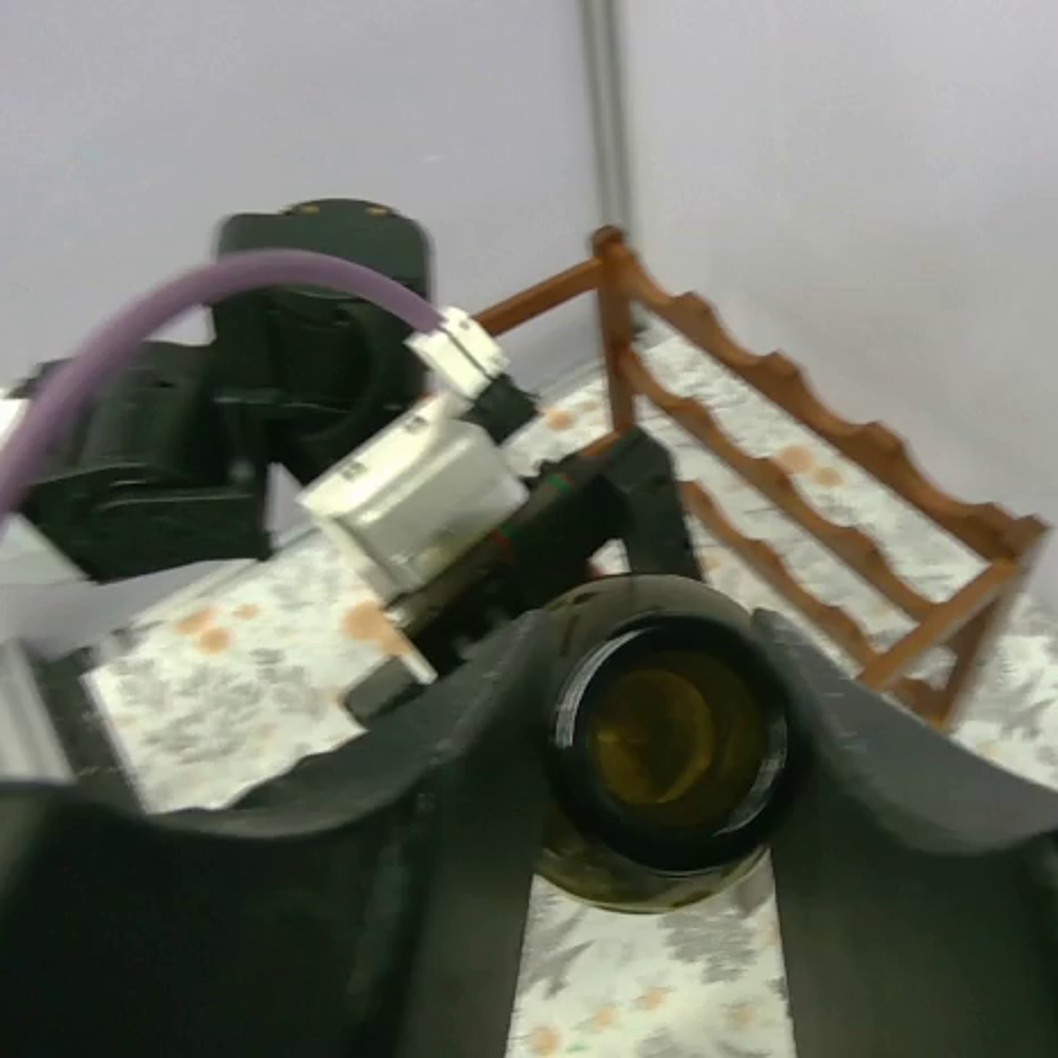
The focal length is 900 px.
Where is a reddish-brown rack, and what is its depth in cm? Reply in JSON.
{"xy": [999, 539], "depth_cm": 53.1}
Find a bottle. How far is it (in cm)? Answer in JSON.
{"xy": [671, 737], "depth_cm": 13.2}
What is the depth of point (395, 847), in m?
0.071
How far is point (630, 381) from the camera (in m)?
0.835
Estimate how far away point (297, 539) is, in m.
0.894
